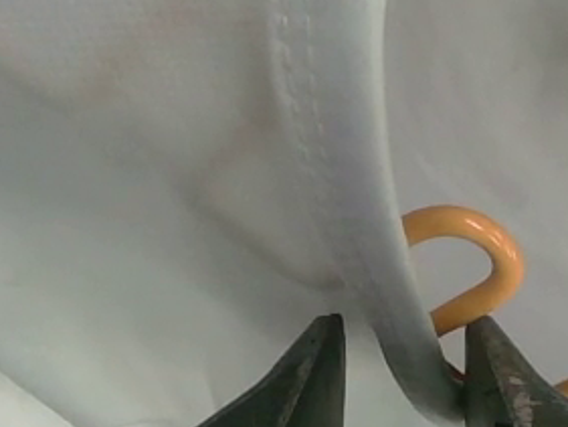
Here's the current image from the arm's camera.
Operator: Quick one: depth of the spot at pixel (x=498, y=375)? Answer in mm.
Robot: 107 millimeters
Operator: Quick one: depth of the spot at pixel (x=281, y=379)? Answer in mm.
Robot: 111 millimeters
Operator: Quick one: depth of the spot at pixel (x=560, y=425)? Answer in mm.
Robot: 88 millimeters
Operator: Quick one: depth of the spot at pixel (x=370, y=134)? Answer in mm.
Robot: 106 millimeters
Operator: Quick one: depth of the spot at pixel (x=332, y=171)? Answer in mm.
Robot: 111 millimeters
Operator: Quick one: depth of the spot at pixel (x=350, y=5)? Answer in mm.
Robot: 96 millimeters
